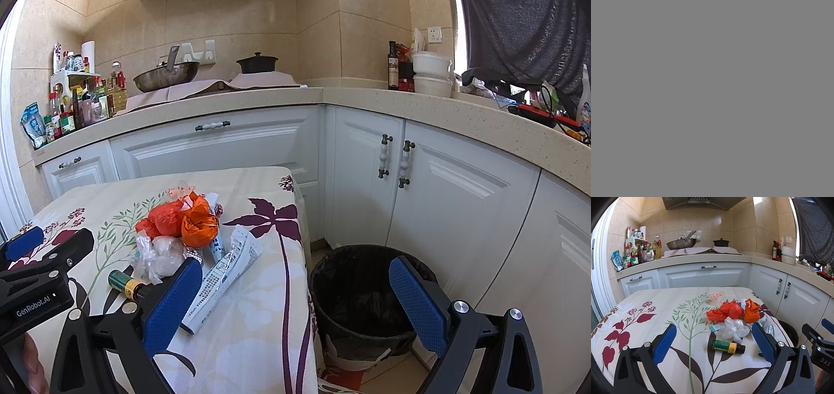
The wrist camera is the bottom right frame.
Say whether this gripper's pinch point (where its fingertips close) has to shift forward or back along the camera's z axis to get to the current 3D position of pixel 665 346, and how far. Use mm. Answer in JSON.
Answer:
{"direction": "back", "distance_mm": 52}

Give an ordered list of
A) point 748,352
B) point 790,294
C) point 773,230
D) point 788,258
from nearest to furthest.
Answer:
point 748,352 < point 790,294 < point 788,258 < point 773,230

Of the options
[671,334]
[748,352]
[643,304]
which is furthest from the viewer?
[643,304]

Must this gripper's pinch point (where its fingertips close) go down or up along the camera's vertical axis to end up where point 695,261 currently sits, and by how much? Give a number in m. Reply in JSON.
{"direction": "up", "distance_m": 0.312}

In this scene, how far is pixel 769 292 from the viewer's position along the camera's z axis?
0.662 m

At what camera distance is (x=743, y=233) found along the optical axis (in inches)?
36.26

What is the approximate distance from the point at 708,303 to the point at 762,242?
3.137ft

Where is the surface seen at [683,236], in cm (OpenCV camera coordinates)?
(-31.3, -65.2, 77.5)

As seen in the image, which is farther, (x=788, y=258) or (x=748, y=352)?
(x=788, y=258)

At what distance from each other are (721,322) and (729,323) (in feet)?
0.209

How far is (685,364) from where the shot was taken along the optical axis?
0.146 m

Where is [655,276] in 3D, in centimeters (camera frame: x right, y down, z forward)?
(-44.0, -17.0, 59.2)

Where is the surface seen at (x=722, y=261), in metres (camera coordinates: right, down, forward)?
(0.069, -0.299, 0.713)

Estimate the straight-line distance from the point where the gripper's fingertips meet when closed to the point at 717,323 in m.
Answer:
0.138

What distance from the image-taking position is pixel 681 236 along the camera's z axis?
0.764m

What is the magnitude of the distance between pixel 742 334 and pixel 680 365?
154mm

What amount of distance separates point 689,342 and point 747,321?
154mm

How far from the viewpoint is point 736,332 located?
0.199m

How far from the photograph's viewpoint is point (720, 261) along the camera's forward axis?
707 mm

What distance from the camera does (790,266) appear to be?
401mm

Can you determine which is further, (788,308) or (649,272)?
(649,272)

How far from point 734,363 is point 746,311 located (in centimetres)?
13.2

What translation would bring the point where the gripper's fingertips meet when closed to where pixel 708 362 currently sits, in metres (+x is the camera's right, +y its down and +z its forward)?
(-0.009, 0.092, 0.025)

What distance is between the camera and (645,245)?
26.91 inches

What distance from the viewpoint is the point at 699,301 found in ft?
1.237

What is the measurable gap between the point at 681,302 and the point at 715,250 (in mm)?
541

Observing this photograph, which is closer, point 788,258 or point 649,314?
point 649,314
